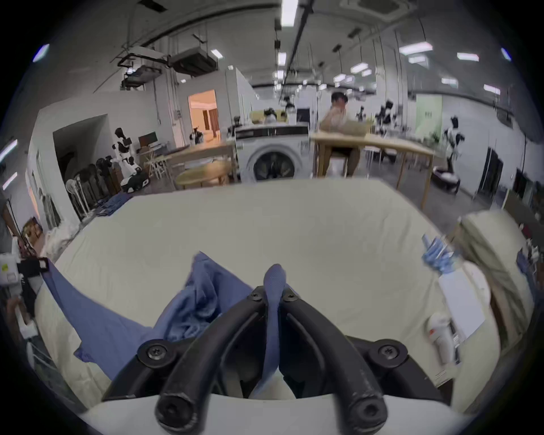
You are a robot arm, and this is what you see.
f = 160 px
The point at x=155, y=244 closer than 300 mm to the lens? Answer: no
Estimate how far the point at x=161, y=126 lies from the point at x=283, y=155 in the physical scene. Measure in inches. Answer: 227.8 in
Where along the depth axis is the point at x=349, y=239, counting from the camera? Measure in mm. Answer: 449 mm
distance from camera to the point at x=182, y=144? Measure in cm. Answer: 518.6 cm
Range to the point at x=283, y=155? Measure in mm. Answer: 1246 mm
